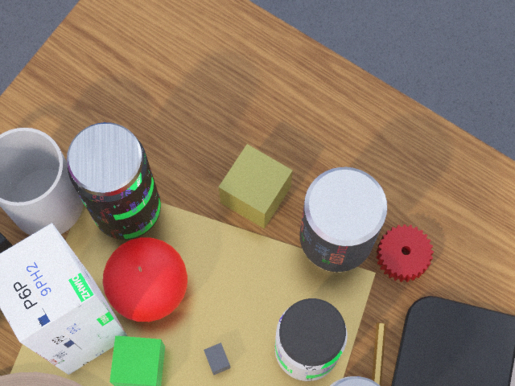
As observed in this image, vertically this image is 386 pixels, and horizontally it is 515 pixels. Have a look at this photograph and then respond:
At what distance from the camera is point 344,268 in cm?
93.0

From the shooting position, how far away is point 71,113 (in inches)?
39.50

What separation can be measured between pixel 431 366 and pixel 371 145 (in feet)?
0.763

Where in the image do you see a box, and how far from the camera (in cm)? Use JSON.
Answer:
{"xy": [55, 301], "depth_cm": 73.8}

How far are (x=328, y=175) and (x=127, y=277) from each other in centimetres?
20.5

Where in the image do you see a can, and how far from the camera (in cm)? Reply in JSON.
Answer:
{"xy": [342, 219], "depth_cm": 85.1}

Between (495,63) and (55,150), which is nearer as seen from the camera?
(55,150)

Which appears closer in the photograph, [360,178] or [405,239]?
[360,178]

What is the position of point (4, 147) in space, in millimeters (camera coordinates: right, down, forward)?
(-236, -42, 895)

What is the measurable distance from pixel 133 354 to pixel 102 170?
7.05 inches

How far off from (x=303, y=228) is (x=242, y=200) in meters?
0.067

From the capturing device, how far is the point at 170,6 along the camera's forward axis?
1042 millimetres

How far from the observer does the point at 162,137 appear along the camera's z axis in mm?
995

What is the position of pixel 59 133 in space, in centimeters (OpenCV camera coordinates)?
(-20.6, -6.2, 99.7)

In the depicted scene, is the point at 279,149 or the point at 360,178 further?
the point at 279,149

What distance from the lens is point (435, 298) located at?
933mm

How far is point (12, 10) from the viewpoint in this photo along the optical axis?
1.872 m

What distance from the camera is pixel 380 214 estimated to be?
0.853 metres

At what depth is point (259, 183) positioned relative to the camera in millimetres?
925
